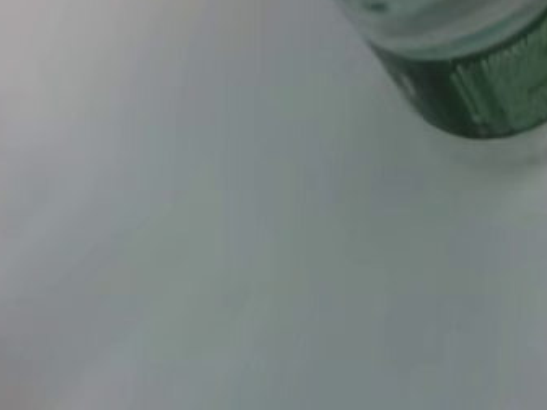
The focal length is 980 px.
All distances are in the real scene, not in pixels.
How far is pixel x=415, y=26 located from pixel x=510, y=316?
10 centimetres

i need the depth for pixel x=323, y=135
33 centimetres

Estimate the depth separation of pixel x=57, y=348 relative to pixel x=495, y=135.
7 centimetres

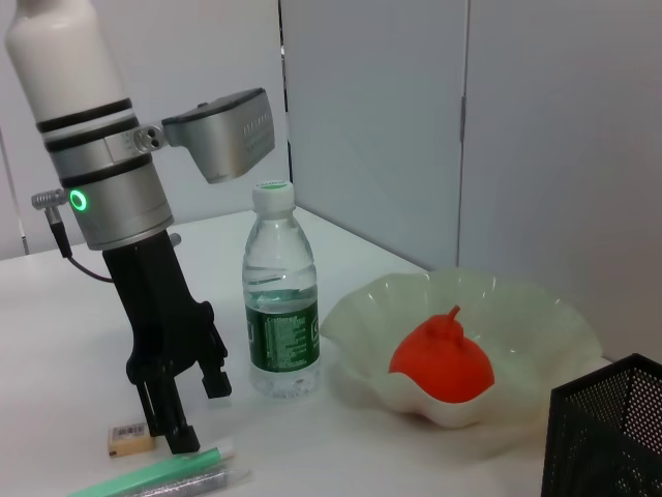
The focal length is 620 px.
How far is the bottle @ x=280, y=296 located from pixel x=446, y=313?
19 centimetres

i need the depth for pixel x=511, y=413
47 centimetres

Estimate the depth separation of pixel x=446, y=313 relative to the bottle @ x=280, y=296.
11 centimetres

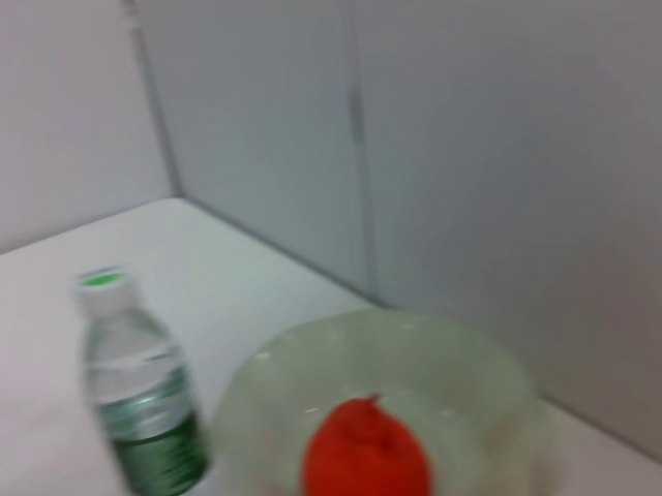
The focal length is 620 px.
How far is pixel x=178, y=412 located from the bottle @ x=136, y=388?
3 centimetres

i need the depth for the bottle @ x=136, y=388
36 centimetres

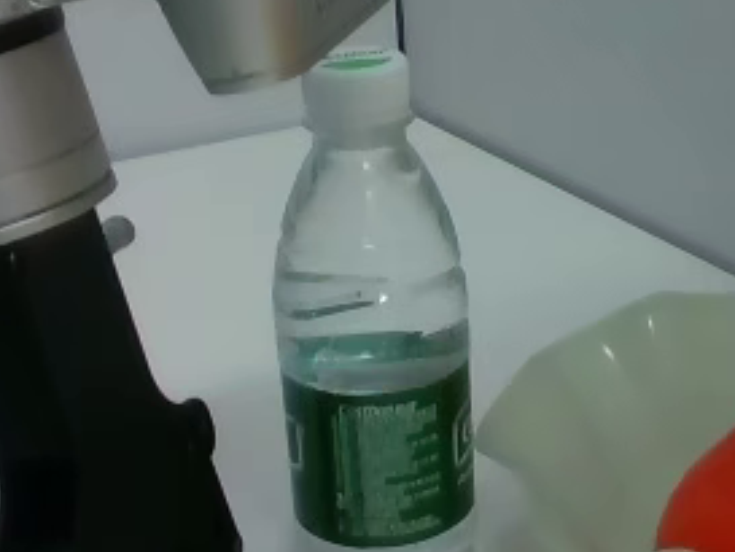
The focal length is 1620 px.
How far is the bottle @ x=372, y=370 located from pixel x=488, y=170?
45 centimetres

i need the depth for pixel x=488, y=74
95 centimetres

